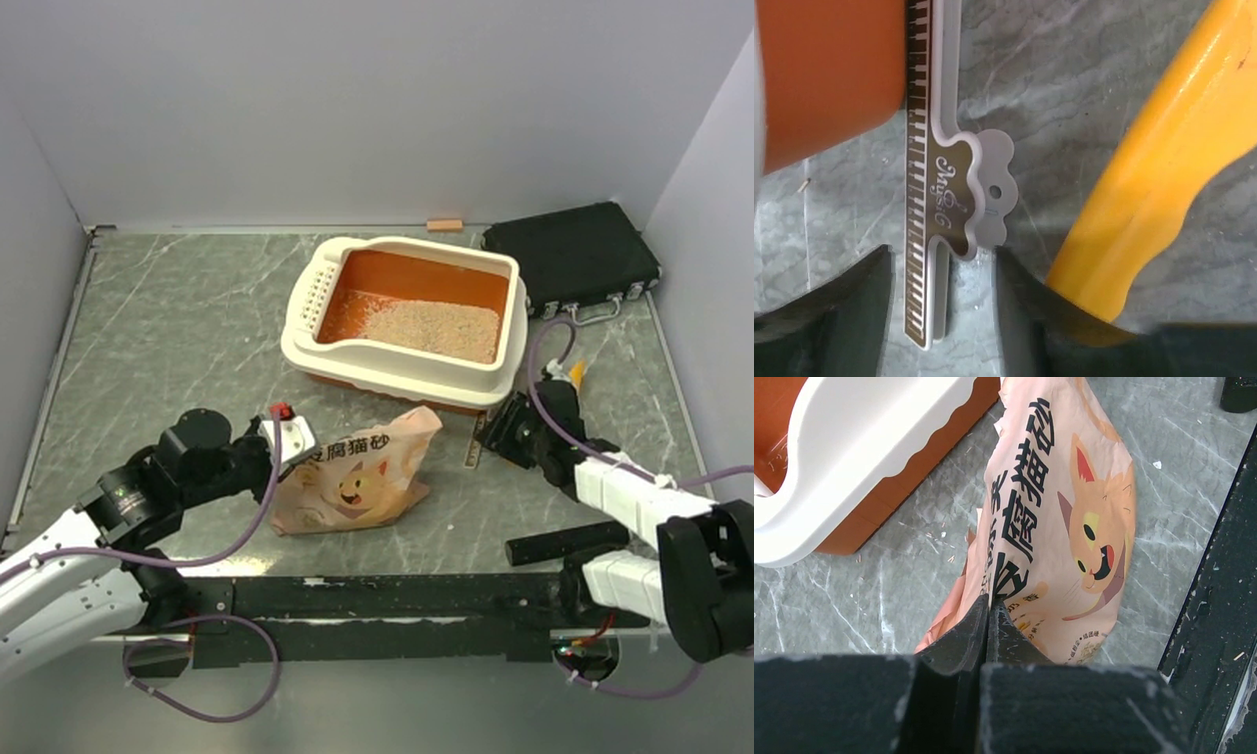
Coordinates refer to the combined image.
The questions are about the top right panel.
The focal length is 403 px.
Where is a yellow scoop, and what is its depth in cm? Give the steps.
Location: (1164, 187)
Opposite edges: (1140, 111), (1225, 166)
Span in pixels = sqrt((1225 - 1140)^2 + (166 - 111)^2) = 101 px
Real span ≈ 2.3 cm
Distance from the camera = focal length * real span / span in pixels = 403 * 2.3 / 101 = 9.2 cm
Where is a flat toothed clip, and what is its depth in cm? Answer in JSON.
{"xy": [947, 182], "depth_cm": 14.2}
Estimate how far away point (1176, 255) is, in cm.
12.5
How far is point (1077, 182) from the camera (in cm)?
13.5
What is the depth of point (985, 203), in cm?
13.3
